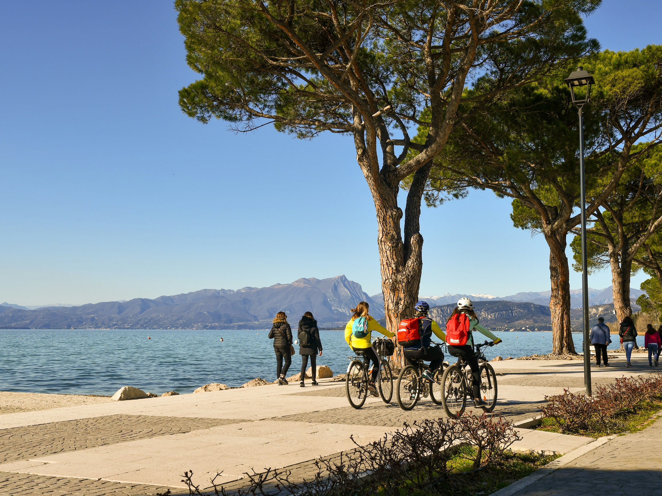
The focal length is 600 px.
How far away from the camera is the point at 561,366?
18955 millimetres

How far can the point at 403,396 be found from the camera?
1087 cm

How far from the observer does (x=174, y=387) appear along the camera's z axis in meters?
23.1

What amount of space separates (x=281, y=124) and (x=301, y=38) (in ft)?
11.3

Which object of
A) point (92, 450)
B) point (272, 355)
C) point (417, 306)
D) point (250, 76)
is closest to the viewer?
point (92, 450)

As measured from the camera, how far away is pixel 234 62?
12461mm

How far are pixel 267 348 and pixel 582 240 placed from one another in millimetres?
64941

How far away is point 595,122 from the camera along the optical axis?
18566 mm

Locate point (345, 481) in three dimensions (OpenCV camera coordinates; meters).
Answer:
(0.09, 1.45, 3.72)

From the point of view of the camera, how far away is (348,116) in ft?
53.1

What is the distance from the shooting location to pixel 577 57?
1489 centimetres

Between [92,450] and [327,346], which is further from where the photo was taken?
[327,346]

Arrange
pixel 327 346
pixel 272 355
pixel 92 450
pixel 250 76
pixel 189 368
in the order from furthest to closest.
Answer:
pixel 327 346, pixel 272 355, pixel 189 368, pixel 250 76, pixel 92 450

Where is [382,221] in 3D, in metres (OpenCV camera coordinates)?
(1.14, -0.59, 13.46)

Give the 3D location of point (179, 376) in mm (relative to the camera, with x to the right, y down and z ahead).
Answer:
(-7013, 5995, 28093)

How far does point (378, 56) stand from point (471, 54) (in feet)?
11.6

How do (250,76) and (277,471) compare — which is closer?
(277,471)

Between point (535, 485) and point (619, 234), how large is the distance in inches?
929

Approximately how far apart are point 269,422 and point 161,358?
4002 cm

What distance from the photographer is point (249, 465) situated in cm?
519

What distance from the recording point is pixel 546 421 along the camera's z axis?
7.36m

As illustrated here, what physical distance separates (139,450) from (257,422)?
2242mm

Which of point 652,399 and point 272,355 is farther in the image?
point 272,355
